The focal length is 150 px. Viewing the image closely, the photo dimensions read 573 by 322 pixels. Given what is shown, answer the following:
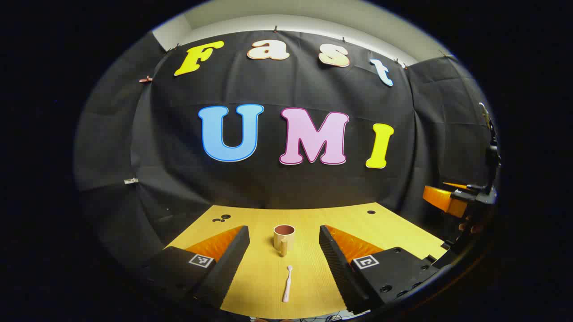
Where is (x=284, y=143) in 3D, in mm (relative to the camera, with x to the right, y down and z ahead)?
(-8, -110, 682)

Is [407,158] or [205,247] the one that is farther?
[407,158]

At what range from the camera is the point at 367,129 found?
0.700 m

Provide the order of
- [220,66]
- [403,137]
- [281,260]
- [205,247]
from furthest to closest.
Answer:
1. [403,137]
2. [220,66]
3. [281,260]
4. [205,247]

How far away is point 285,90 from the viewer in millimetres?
626

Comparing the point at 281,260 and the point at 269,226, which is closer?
the point at 281,260

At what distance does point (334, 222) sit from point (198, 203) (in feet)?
2.521

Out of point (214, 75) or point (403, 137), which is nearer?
point (214, 75)

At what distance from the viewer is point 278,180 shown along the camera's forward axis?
0.724 m

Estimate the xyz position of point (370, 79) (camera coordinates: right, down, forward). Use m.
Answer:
(0.535, -0.597, 0.634)

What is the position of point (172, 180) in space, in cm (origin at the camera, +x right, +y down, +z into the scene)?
(-63.0, 11.0, 60.7)

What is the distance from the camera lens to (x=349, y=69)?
0.616 meters

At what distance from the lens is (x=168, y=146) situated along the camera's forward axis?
583 millimetres

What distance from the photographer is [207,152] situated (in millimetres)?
639

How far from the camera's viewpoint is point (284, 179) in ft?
2.381

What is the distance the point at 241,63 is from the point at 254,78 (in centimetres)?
14.4

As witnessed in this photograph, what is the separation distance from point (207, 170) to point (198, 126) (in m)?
0.263

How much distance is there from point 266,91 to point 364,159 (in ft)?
2.212

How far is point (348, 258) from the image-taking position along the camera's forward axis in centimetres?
7.8

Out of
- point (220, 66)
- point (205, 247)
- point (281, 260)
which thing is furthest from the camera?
point (220, 66)

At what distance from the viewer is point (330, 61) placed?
59.3 cm

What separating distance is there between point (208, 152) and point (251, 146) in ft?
0.747

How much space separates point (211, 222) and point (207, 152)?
398 mm
